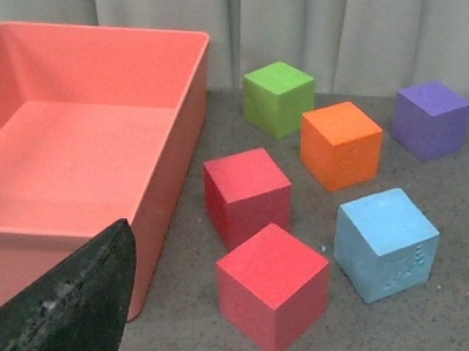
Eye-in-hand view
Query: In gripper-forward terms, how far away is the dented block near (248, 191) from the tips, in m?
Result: 0.29 metres
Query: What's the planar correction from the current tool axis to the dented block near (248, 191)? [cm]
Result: left by 6 centimetres, then down by 20 centimetres
